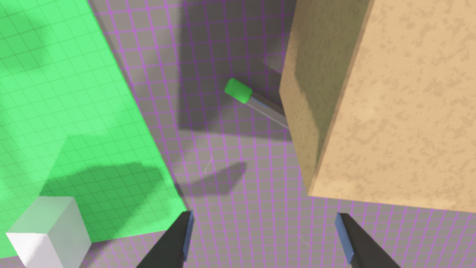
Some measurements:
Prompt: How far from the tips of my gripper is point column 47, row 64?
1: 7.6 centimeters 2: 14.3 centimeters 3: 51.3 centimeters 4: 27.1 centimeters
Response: 2

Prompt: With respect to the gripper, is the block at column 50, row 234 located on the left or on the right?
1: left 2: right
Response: 1

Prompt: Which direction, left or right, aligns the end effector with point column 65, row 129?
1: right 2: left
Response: 2

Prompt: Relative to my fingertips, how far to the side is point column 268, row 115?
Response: Right 0.5 centimeters

